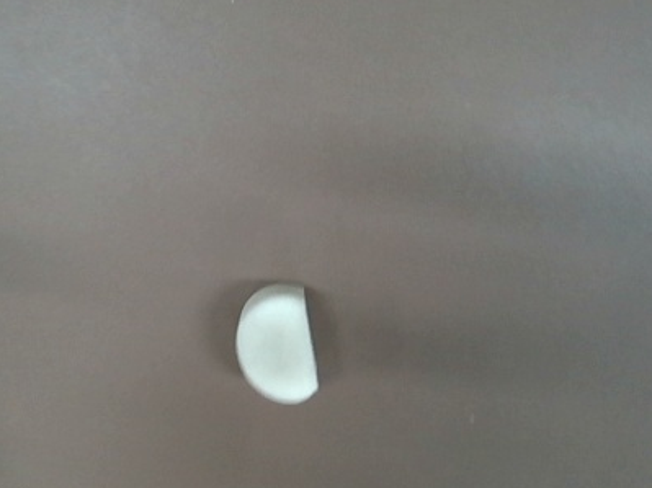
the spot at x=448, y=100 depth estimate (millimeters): 360
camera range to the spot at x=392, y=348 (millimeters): 386
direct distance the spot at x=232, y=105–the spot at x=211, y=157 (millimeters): 30
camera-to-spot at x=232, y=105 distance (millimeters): 348
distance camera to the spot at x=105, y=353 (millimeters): 368
